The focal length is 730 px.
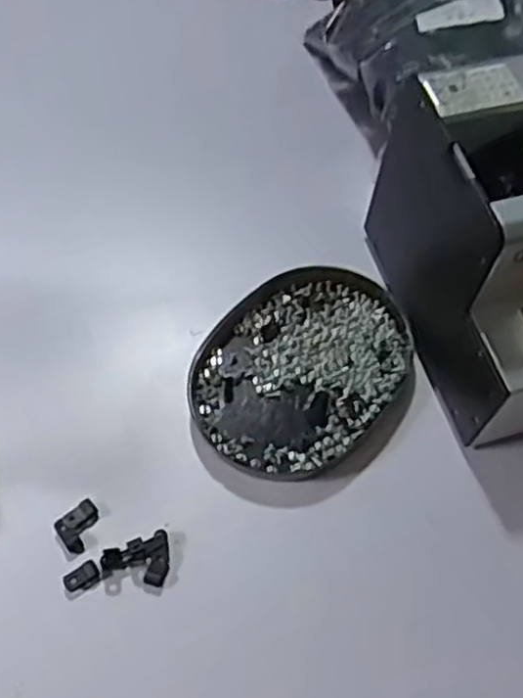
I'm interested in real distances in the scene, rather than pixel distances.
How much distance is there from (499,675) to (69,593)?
9.77 inches

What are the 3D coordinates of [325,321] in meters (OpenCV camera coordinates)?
(0.042, -0.018, 0.504)

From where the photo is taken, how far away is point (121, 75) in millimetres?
767

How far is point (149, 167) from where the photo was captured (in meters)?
0.79

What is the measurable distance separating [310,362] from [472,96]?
183 mm

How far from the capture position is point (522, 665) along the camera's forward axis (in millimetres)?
419

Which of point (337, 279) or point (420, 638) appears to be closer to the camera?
point (420, 638)

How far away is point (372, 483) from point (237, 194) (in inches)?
15.41

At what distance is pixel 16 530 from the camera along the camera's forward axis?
42.4 centimetres

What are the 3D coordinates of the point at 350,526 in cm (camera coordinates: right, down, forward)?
(5.3, 10.8, 44.6)

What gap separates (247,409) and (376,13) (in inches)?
13.12

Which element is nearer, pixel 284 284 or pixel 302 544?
pixel 302 544

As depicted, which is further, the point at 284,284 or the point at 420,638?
the point at 284,284

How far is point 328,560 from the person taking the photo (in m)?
0.44

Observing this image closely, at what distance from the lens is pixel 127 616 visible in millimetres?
406

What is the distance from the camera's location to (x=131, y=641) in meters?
0.40

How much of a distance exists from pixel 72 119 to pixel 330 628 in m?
0.61

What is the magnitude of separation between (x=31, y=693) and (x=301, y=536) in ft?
0.57

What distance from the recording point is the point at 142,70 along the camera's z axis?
75.6 cm

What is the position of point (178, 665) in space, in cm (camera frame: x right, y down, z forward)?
(-4.7, 17.7, 40.0)

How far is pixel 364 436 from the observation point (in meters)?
0.47
